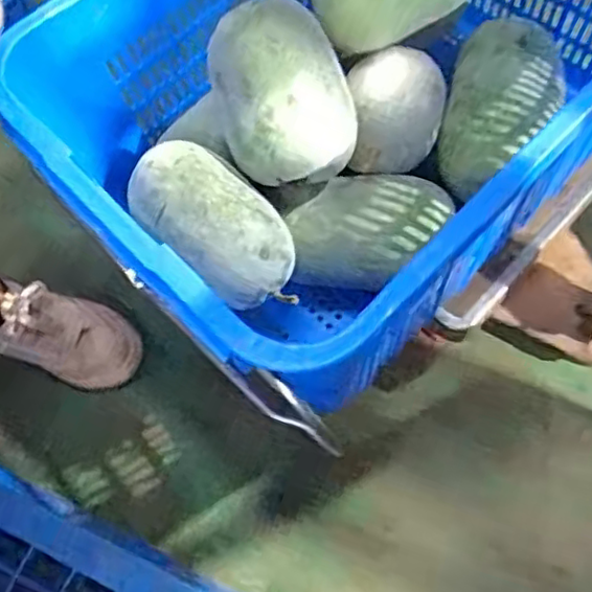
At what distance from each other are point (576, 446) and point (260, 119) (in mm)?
512

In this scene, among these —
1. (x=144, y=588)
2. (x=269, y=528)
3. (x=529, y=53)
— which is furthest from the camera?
(x=269, y=528)

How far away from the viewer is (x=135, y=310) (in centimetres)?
84.5

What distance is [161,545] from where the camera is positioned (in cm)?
75.4

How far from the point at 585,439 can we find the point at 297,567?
1.151 ft

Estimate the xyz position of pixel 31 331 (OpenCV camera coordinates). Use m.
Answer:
(-0.302, 0.038, 0.759)

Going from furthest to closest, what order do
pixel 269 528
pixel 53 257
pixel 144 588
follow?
pixel 53 257, pixel 269 528, pixel 144 588

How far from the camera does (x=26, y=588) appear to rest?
61.6 centimetres

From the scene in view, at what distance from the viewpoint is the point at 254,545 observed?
2.480ft

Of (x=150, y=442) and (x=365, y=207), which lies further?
(x=150, y=442)

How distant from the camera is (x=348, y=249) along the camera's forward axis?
0.660 m

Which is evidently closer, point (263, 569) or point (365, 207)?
point (365, 207)

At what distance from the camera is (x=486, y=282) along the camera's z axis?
72.7 centimetres

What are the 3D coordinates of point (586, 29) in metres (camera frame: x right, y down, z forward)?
(0.325, -0.300, 0.734)

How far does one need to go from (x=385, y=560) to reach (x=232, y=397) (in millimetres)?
244

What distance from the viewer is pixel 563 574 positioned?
727 mm

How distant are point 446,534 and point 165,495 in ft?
1.028

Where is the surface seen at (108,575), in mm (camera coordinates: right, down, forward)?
(-168, 247, 613)

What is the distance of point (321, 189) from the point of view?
2.225 ft

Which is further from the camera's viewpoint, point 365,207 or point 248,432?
point 248,432

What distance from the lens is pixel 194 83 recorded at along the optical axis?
73.7 centimetres

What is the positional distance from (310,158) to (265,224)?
2.88 inches

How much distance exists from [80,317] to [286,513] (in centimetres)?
33.3
